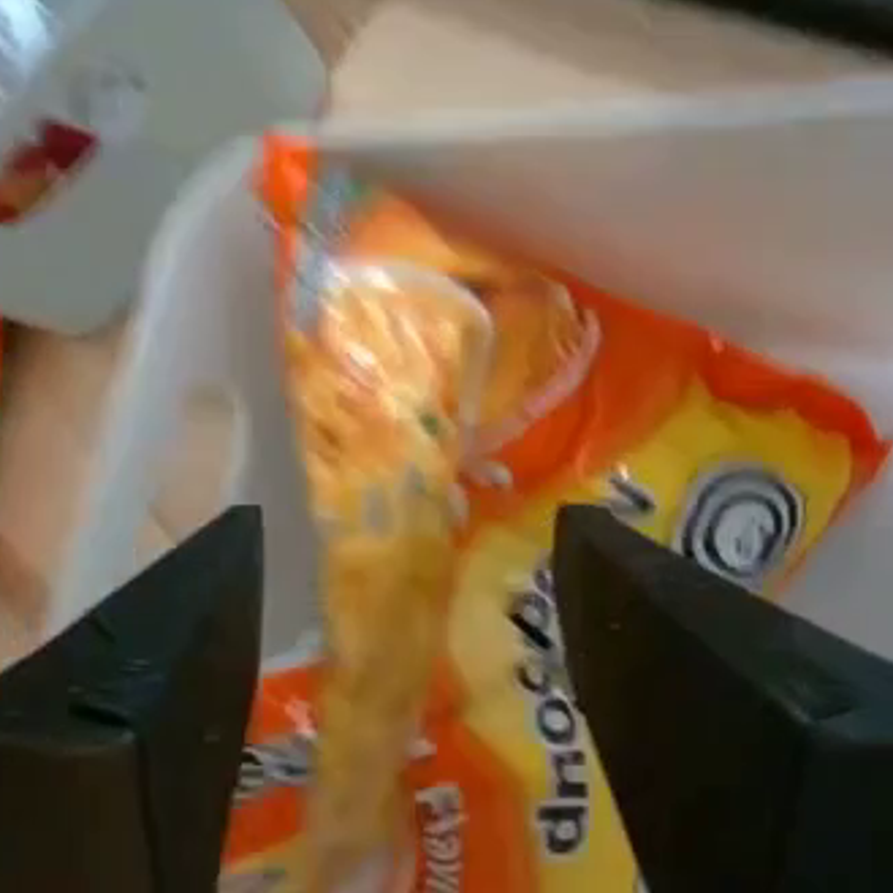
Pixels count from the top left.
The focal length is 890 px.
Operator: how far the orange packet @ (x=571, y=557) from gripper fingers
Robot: 1.8 centimetres
